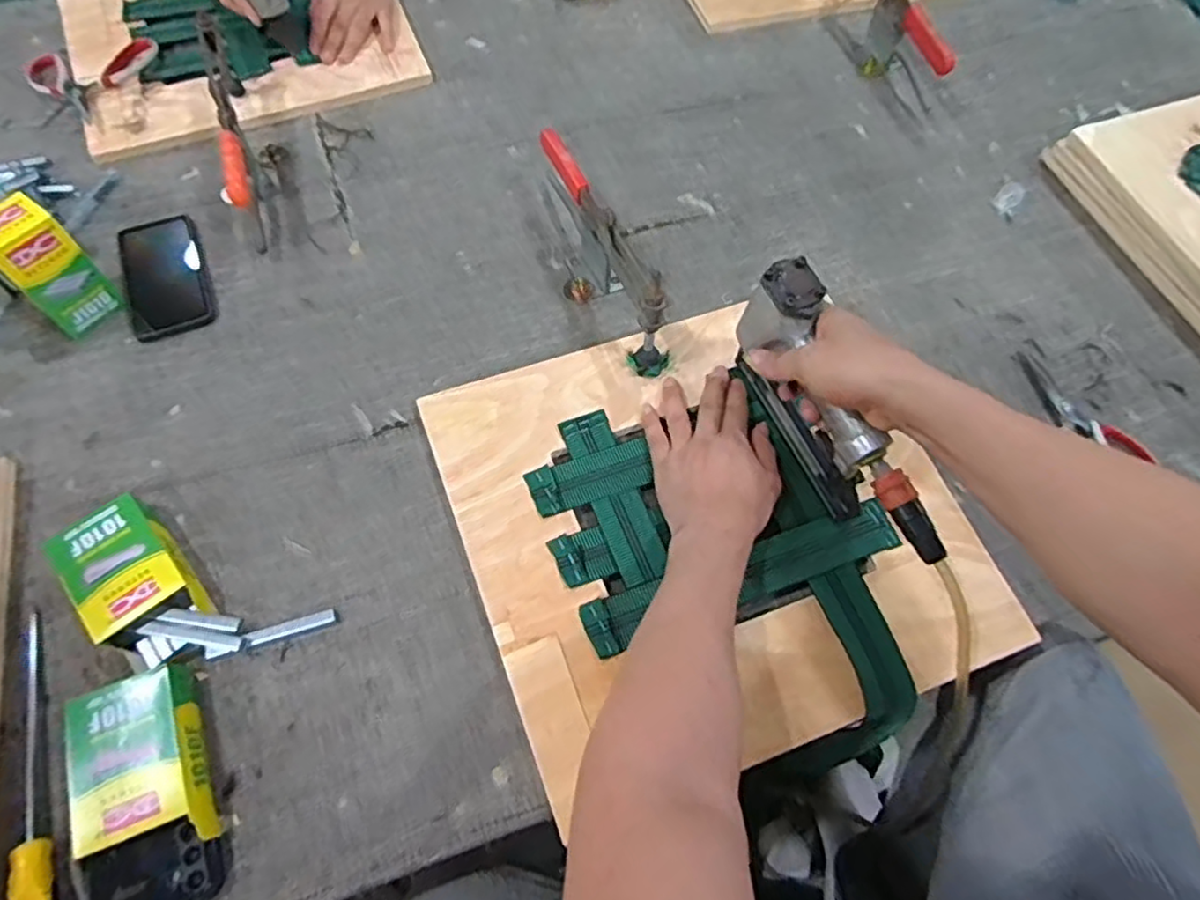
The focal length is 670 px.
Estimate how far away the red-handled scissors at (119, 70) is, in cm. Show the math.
Opposite edges: (23, 72), (158, 53)
Real span parallel to the image plane ~ 17.2 cm
Span in pixels = sqrt((158 - 23)**2 + (72 - 53)**2) = 136 px
Distance = focal length * real span / span in pixels = 670 * 17.2 / 136 = 84.7 cm
